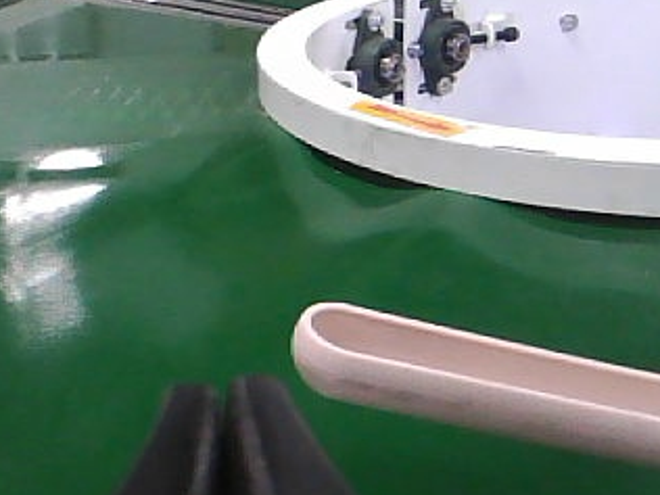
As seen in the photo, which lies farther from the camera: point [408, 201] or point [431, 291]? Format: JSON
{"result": "point [408, 201]"}
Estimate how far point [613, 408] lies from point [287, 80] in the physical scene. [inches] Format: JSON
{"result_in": 18.4}
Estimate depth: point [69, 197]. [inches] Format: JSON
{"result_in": 24.8}
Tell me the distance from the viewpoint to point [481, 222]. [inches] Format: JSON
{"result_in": 23.2}
